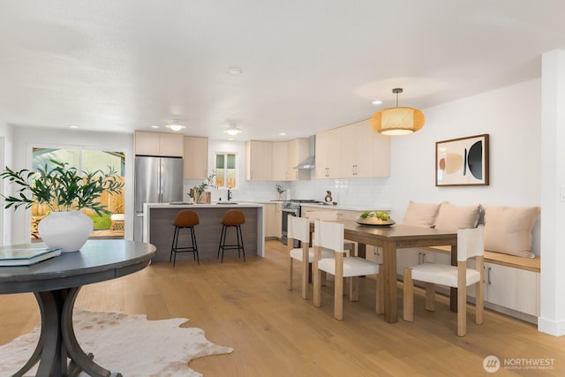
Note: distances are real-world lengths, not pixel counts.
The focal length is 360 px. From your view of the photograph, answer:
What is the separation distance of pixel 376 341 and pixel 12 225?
25.0 ft

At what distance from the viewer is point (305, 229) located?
158 inches

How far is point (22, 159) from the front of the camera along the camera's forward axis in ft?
24.0

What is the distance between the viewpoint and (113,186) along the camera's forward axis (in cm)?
252

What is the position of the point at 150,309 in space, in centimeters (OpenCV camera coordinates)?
(-130, 119, 358)

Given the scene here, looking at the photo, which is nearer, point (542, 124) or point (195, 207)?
point (542, 124)

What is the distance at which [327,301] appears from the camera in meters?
3.91

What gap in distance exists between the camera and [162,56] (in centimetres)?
337

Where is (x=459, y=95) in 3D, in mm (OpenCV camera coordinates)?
(2249, -1178, 4625)

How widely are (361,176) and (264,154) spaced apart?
3.16 m

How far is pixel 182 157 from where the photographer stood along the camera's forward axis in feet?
25.5

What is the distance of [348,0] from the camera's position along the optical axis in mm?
2381

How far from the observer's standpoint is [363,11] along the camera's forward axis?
2514mm

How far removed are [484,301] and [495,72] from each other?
236cm

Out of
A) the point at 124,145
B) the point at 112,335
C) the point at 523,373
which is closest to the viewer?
the point at 523,373

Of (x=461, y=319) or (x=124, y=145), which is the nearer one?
(x=461, y=319)

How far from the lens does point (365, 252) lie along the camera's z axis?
4.97 m

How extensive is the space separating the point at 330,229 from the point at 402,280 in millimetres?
1971

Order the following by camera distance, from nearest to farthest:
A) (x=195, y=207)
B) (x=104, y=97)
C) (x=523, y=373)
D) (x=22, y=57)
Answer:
1. (x=523, y=373)
2. (x=22, y=57)
3. (x=104, y=97)
4. (x=195, y=207)

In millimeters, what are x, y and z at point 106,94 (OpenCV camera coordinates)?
(-2266, -1215, 4684)

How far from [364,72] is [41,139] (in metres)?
6.84

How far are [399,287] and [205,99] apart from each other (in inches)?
138

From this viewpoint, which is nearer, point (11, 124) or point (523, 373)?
point (523, 373)
